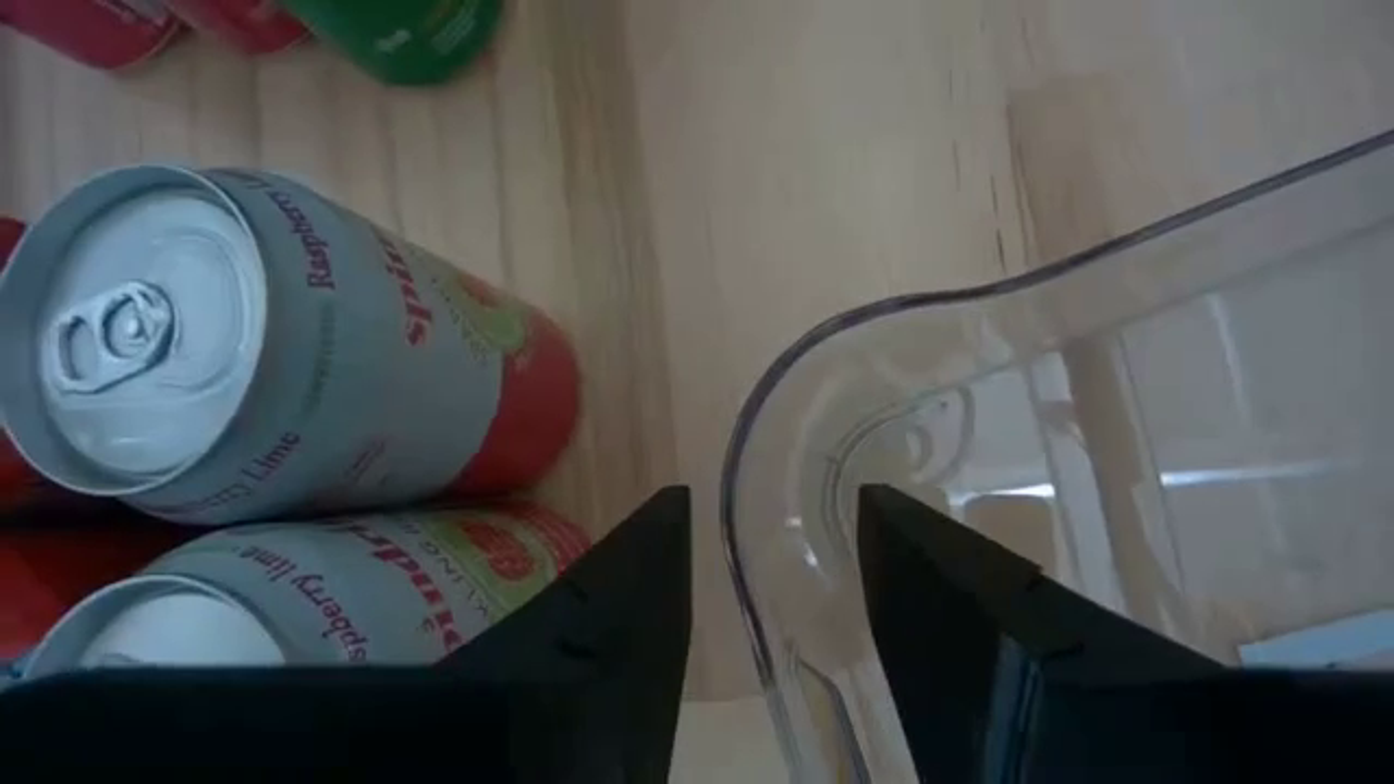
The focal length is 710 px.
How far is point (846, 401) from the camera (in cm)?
20.9
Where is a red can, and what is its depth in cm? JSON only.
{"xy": [273, 35], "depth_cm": 24.7}
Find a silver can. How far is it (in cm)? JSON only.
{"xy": [258, 356], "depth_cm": 10.9}
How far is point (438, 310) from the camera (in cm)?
14.6
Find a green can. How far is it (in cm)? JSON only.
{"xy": [408, 40], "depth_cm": 22.2}
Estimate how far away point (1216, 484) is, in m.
0.187
